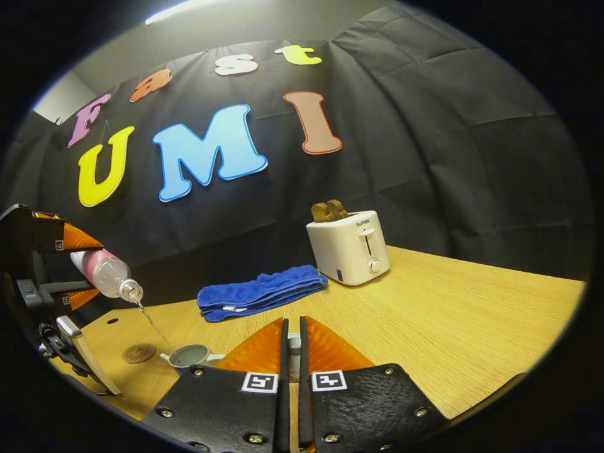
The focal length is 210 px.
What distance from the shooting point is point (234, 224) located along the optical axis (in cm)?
60.5

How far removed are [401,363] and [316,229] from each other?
410 millimetres

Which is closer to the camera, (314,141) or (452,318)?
(452,318)

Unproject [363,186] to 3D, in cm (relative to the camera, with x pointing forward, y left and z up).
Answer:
(72.1, -23.2, 17.1)

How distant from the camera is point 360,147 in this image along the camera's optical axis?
2.385 feet

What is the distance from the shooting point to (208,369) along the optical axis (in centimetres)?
5.8

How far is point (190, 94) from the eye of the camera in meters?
0.59

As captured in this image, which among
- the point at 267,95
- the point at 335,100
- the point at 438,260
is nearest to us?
the point at 438,260

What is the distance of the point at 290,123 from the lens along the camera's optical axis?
66.3cm

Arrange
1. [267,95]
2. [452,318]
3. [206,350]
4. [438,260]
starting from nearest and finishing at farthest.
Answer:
1. [206,350]
2. [452,318]
3. [438,260]
4. [267,95]

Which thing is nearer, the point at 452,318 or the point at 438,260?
the point at 452,318

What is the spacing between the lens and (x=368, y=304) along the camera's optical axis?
1.053ft

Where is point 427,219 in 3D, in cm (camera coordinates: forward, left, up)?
(61.1, -44.3, 3.2)

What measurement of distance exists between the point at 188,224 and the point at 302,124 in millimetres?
580

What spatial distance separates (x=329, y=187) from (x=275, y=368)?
0.67 metres

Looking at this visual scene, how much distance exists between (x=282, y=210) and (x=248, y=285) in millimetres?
285

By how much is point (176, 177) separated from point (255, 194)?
286mm

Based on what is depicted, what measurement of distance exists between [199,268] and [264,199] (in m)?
0.33

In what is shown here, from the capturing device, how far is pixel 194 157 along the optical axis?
0.58 m

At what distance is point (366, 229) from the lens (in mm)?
406

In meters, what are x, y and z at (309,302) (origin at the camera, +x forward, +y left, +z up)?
(0.398, -0.017, -0.183)

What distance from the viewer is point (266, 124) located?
2.105 feet

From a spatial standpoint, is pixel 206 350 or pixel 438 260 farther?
pixel 438 260
